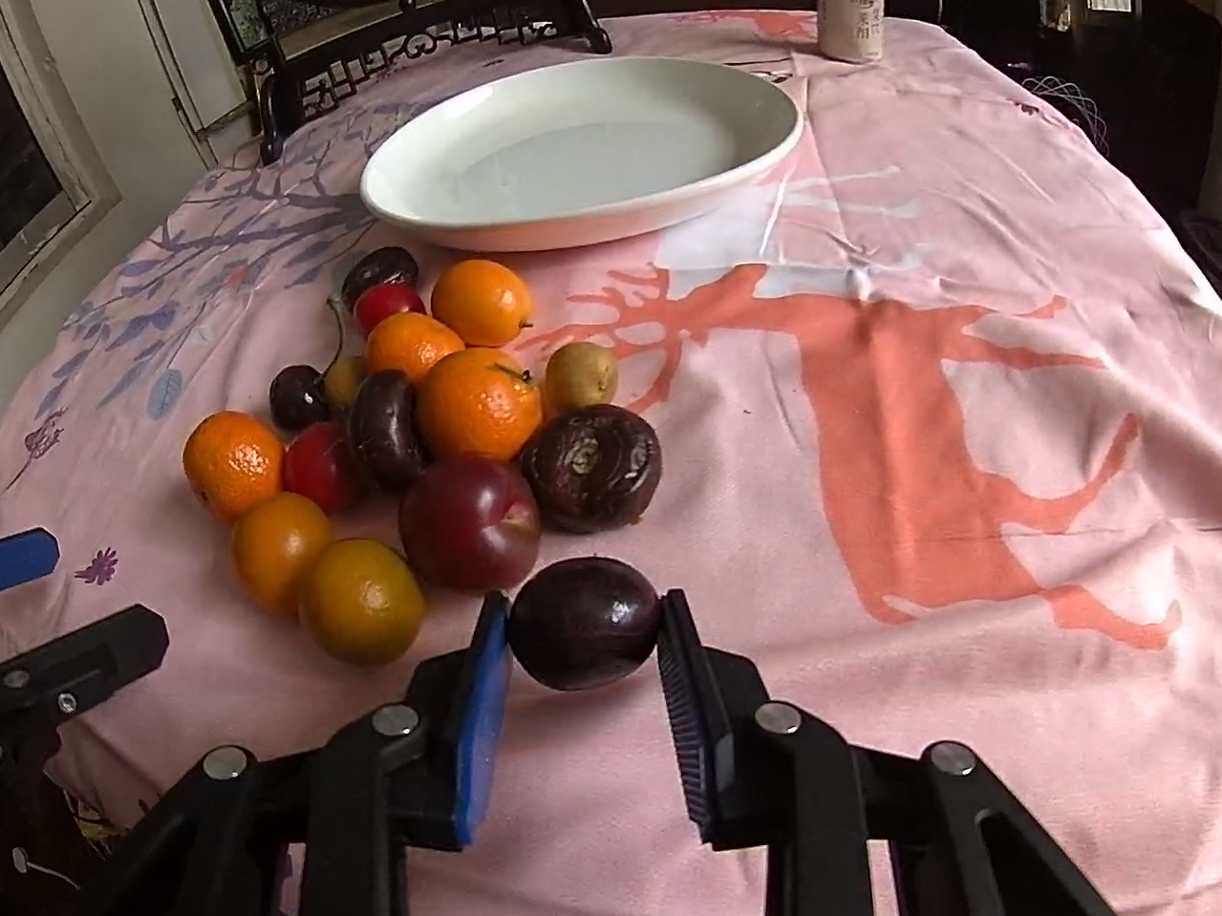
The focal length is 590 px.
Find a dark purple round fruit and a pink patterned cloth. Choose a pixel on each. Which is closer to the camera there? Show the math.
Dark purple round fruit: at (584, 623), depth ≈ 10.8 cm
Pink patterned cloth: at (987, 485), depth ≈ 15.4 cm
Compare the depths: 10.8 < 15.4
Closer to the camera: dark purple round fruit
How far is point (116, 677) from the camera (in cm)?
10.0
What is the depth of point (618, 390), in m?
0.207
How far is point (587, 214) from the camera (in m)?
0.220
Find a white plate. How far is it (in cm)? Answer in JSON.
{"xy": [578, 153], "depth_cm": 32.3}
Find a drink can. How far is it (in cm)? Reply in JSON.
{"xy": [848, 2], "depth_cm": 36.5}
